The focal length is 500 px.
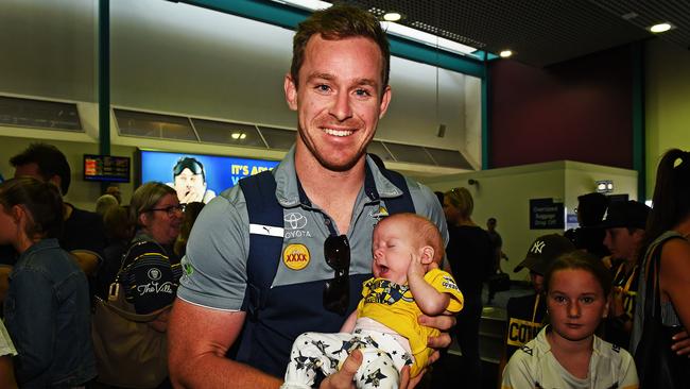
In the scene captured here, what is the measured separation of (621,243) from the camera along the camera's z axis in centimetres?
320

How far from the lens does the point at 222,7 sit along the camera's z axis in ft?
29.0

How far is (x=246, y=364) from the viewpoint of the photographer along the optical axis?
1.41 meters

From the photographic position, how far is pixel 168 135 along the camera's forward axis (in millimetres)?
8430

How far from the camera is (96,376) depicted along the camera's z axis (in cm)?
241

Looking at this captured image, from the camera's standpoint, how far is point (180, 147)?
8344 mm

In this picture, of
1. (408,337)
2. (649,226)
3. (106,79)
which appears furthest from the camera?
(106,79)

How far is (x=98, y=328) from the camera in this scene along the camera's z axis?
267cm

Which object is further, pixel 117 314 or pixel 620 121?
pixel 620 121

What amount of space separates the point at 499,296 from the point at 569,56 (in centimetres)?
609

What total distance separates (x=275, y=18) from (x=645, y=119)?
314 inches

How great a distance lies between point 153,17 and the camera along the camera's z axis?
866 centimetres

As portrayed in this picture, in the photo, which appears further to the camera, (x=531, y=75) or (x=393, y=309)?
(x=531, y=75)

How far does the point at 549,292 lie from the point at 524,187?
7.69m

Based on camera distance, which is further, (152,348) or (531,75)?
(531,75)

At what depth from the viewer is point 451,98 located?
13461 mm

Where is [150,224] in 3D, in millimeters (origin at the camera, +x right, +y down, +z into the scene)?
(-1180, 183, 3039)

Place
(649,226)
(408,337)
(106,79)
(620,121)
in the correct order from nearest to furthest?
(408,337) → (649,226) → (106,79) → (620,121)

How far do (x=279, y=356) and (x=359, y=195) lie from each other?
0.55 meters

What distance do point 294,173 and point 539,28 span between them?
9.49 m

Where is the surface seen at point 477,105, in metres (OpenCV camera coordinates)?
(3.60, -2.42, 13.68)

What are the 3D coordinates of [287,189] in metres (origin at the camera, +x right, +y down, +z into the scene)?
(-0.17, -0.01, 1.49)

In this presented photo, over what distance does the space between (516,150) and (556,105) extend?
1.48 meters
